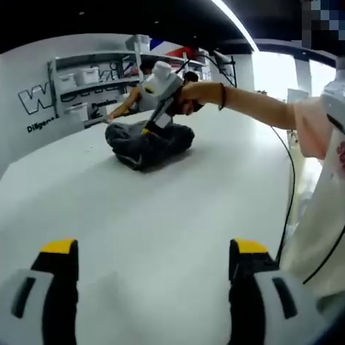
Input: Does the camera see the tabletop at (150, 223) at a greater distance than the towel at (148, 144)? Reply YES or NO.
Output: NO
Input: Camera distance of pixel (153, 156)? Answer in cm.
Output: It's about 32.2 cm away.
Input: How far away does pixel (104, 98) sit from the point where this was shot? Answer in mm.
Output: 2792 mm from the camera.
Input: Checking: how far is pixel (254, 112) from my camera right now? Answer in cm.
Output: It's 31.5 cm away.
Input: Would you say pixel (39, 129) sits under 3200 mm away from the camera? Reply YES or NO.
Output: YES
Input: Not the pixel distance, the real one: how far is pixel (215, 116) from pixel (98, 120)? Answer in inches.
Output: Somewhere around 72.4 in.
